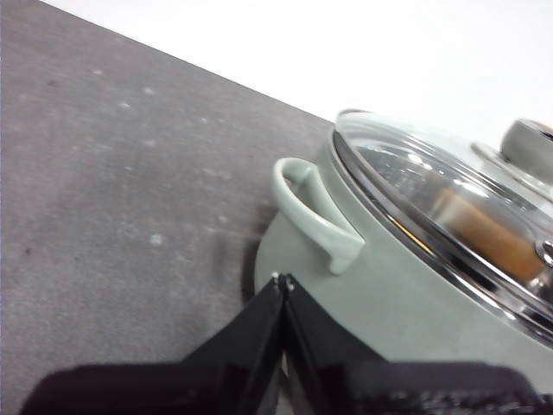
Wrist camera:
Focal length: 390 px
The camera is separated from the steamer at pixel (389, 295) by 18 centimeters.
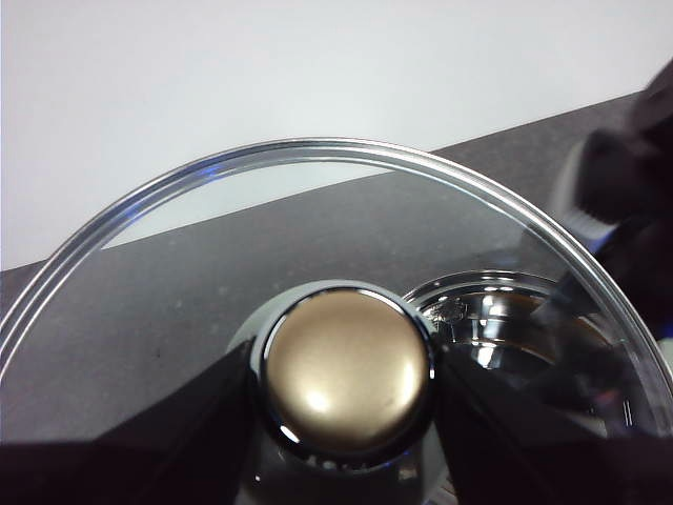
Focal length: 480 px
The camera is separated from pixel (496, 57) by 85 centimeters.
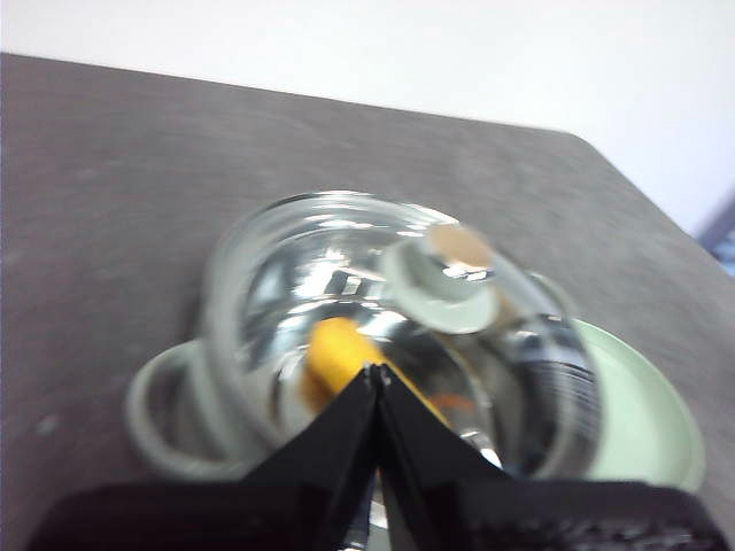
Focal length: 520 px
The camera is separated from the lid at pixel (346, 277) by 39 centimeters.
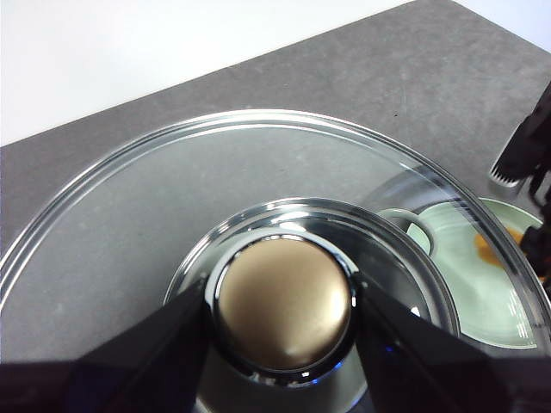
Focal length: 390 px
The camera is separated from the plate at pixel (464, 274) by 46 centimeters.
